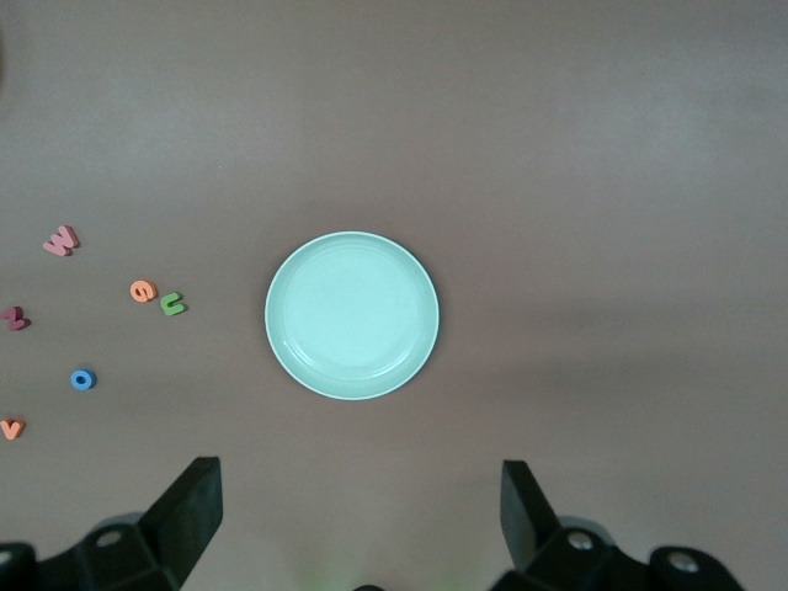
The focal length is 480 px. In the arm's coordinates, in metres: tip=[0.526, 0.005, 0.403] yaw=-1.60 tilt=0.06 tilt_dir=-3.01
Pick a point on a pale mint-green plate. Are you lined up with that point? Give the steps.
Pale mint-green plate: at (351, 302)
Spot straight below the gripper: (380, 288)
Offset right in the image ≈ -0.035 m
Offset up in the image ≈ -0.016 m
Image right, in the arm's axes = (cos(yaw), sin(yaw)) = (cos(-1.60), sin(-1.60)) = (-0.029, -1.000)
Image up, in the arm's axes = (-sin(yaw), cos(yaw)) = (1.000, -0.029)
Move = offset right · image right + offset up · image up = -0.035 · (-0.029, -1.000) + (-0.016) · (1.000, -0.029) = (-0.015, 0.035) m
New position = tip + move = (0.526, 0.005) + (-0.015, 0.035) = (0.511, 0.040) m
Distance to move = √((-0.015)² + 0.035²) = 0.038 m
Lined up (within 0.02 m)? 0.038 ≥ 0.02, so no
